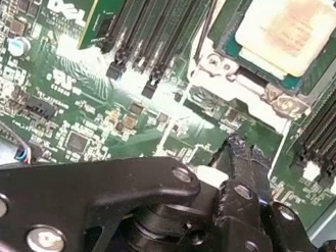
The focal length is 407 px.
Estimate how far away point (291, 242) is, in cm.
11.4
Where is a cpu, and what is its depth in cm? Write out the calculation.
Location: (299, 14)
Opposite edges: (252, 1), (324, 45)
Apparent span = sqrt((324 - 252)**2 + (45 - 1)**2) = 84 px
Actual span ~ 4.3 cm
Distance from the camera = focal length * actual span / apparent span = 407 * 4.3 / 84 = 20.8 cm
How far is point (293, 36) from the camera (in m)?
0.206
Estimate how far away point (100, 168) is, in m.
0.098
